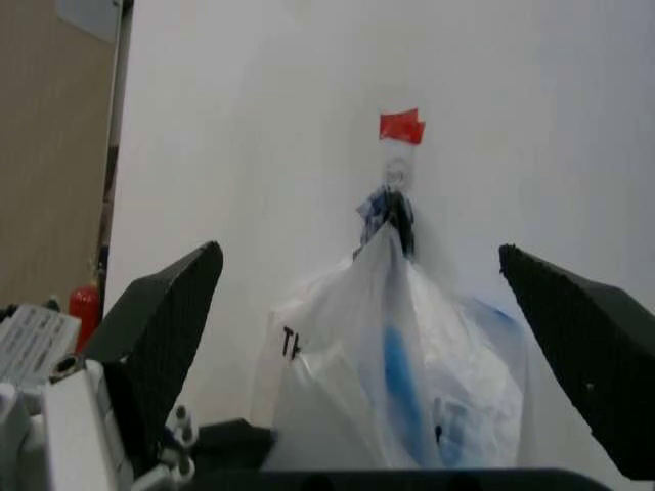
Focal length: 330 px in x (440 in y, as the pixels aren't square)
pixel (x=395, y=175) z-depth:
41 centimeters
pixel (x=638, y=351) z-depth:
7 centimeters
pixel (x=206, y=258) z-depth:
11 centimeters
